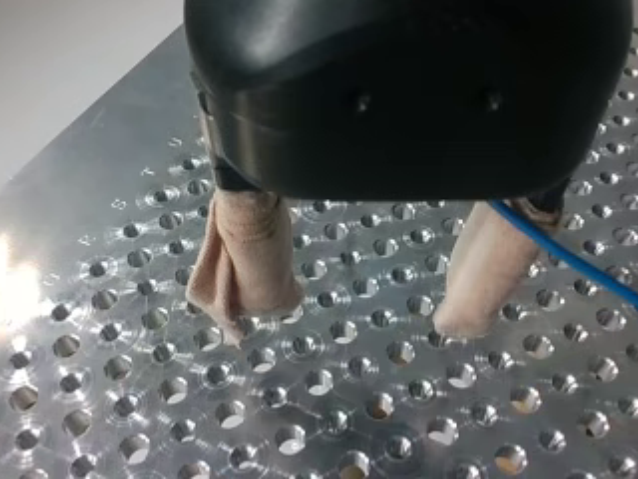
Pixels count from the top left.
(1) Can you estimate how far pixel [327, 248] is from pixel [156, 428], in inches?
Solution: 3.4 inches.
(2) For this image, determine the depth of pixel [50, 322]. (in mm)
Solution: 207 millimeters.
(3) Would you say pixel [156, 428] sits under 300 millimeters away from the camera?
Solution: Yes.
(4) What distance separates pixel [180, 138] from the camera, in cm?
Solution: 26.7 centimeters.
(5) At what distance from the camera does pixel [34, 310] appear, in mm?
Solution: 210 millimeters.
